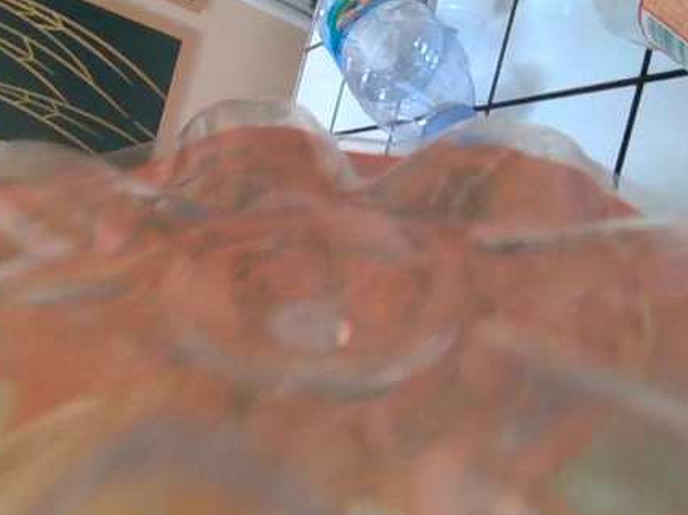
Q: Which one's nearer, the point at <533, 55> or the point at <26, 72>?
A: The point at <533, 55>.
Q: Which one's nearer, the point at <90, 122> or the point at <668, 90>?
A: The point at <668, 90>.
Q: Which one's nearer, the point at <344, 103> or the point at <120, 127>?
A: The point at <344, 103>.
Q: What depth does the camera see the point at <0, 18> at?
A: 59 cm.
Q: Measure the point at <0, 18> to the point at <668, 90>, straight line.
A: 58 cm.
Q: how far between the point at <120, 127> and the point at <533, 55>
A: 44 cm.
